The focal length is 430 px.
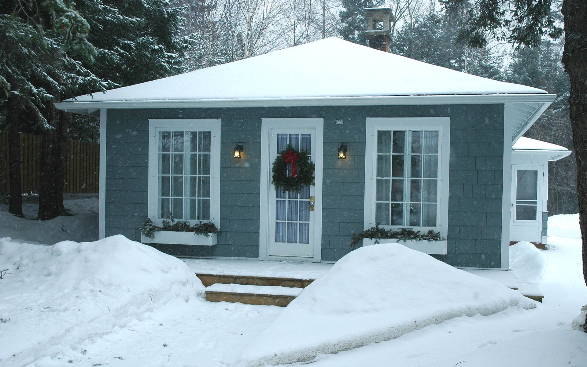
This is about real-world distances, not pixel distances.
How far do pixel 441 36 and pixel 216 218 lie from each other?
1709 centimetres

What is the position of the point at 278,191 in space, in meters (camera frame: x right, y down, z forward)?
(-0.23, 0.12, 6.51)

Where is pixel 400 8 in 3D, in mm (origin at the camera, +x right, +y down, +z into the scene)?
(4785, -7843, 19391)

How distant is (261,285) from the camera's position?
5461 mm

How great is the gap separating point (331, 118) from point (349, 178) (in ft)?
2.99

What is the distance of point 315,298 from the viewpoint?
395 centimetres

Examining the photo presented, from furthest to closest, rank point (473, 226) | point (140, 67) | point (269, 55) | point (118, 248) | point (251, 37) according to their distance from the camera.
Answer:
point (251, 37)
point (140, 67)
point (269, 55)
point (473, 226)
point (118, 248)

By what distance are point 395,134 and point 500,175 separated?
1503 mm

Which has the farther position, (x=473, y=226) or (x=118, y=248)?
(x=473, y=226)

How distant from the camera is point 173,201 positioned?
22.3 ft

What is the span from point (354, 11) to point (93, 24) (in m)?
13.1

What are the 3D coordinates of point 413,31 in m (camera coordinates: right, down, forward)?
(5.35, -6.78, 19.31)

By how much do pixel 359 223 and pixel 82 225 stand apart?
657 centimetres

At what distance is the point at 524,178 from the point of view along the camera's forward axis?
35.0ft

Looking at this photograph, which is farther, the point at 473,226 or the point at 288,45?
the point at 288,45

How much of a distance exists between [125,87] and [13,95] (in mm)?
3082

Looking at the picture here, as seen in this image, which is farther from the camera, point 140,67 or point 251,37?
point 251,37

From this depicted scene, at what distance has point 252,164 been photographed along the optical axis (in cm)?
652

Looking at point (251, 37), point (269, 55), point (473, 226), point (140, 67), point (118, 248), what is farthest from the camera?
point (251, 37)

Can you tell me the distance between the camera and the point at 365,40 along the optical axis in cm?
1841

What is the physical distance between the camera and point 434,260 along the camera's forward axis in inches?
171

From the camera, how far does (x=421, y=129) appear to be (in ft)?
20.0

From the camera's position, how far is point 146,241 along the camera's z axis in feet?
21.8
